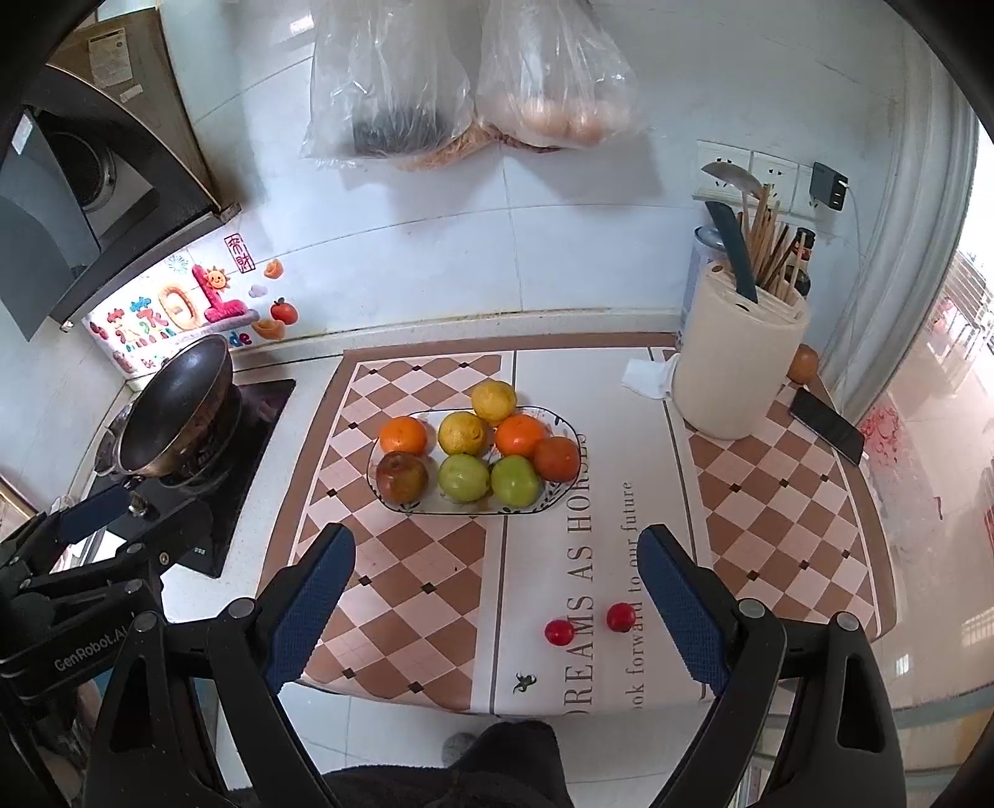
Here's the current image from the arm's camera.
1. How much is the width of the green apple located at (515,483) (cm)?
It's about 5.2 centimetres across.
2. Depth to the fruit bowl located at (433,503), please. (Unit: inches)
Around 18.6 inches.
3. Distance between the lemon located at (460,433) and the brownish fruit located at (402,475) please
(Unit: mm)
Around 88 millimetres, point to point.
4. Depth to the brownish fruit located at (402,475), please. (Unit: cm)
Close to 44.0 centimetres.
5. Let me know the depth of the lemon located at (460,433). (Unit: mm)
468 millimetres or so.
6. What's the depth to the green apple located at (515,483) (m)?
Estimated at 0.425 metres.
